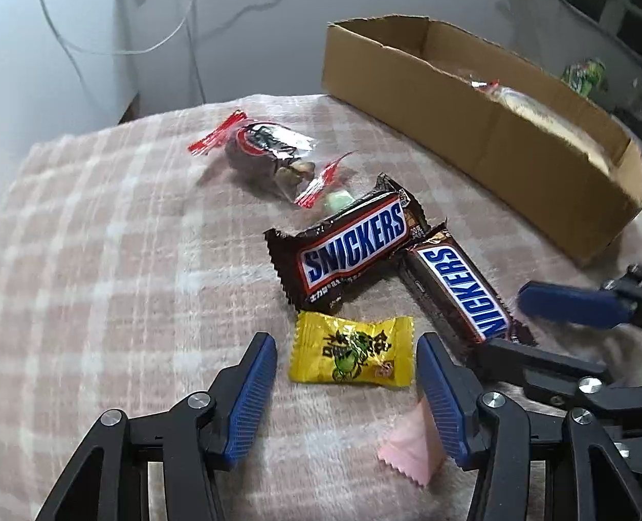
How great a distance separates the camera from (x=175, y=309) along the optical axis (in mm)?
129

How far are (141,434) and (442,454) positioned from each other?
0.339 ft

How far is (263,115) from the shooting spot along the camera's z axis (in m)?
0.211

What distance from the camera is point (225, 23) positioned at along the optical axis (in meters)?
0.454

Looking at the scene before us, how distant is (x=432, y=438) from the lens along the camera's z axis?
0.332 feet

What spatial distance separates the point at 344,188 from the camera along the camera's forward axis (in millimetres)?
175

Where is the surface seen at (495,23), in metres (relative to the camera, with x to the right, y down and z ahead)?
(0.392, -0.556, 0.488)

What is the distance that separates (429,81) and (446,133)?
0.118ft

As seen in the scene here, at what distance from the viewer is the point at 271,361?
11.3cm

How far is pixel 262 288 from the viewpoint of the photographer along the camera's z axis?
13.8 cm

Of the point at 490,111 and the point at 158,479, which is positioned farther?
the point at 490,111

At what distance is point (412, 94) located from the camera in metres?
0.178

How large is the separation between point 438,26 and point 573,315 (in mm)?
322

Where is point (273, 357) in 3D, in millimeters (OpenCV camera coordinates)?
(-18, 37, 116)

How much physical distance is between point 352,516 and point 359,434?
0.033m

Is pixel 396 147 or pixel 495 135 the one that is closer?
pixel 495 135

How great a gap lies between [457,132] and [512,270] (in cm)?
9.2

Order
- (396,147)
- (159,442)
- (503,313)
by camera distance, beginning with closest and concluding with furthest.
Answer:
(159,442) < (503,313) < (396,147)

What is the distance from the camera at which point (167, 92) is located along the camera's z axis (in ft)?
1.781

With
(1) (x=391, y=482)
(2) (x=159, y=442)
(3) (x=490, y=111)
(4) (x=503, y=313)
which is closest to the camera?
(2) (x=159, y=442)

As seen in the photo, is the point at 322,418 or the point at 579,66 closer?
the point at 322,418

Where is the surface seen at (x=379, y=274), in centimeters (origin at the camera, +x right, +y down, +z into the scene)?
(2.7, 0.7, 14.4)

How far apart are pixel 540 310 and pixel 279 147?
6.15 inches
